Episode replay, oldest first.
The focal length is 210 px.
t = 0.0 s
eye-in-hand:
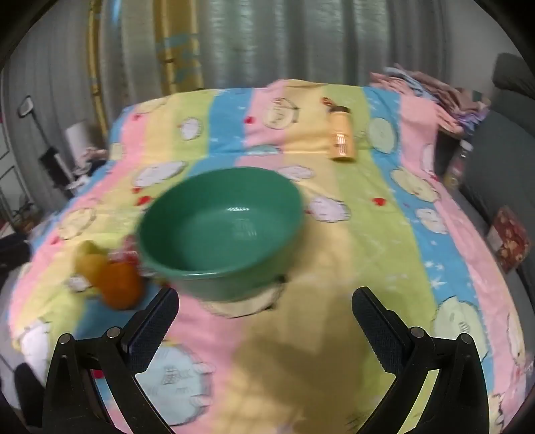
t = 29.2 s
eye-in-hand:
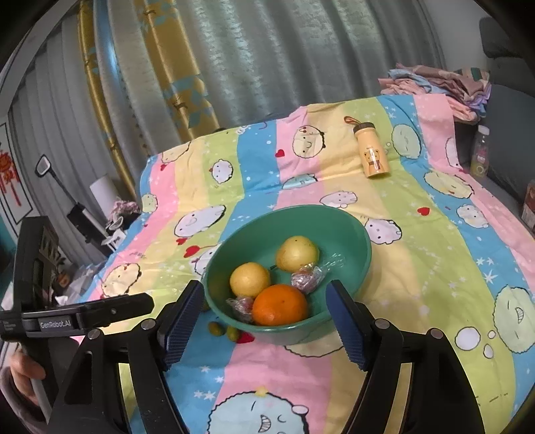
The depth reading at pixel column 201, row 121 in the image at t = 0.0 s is 54.6 cm.
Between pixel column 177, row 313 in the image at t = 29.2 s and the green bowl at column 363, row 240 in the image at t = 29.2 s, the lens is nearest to pixel column 177, row 313 in the image at t = 29.2 s.
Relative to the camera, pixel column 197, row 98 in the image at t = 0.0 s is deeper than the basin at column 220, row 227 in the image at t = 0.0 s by 21.4 cm.
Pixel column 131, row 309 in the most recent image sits 12.9 cm from the camera.
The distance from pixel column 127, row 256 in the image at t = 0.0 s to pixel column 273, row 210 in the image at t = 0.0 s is 22.8 cm.
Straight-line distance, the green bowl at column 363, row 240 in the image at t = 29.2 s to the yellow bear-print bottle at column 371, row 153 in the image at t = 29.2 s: 32.2 cm.
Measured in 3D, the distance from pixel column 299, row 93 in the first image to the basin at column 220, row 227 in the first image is 43.8 cm.
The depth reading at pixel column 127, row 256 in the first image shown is 24.8 cm.
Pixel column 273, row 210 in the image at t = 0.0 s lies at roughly 30.0 cm from the camera.
